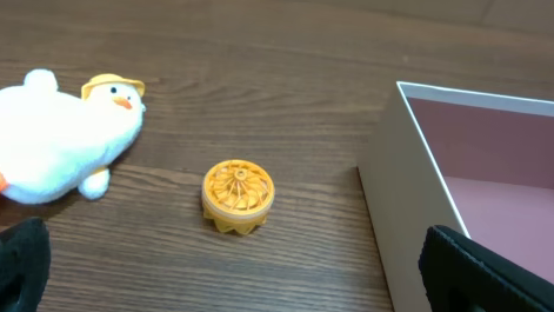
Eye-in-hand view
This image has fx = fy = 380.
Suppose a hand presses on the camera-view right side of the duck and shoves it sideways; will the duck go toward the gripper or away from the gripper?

Away from the gripper.

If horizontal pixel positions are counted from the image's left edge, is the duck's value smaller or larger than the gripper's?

Smaller.

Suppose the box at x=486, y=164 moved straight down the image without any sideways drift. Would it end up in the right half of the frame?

Yes.

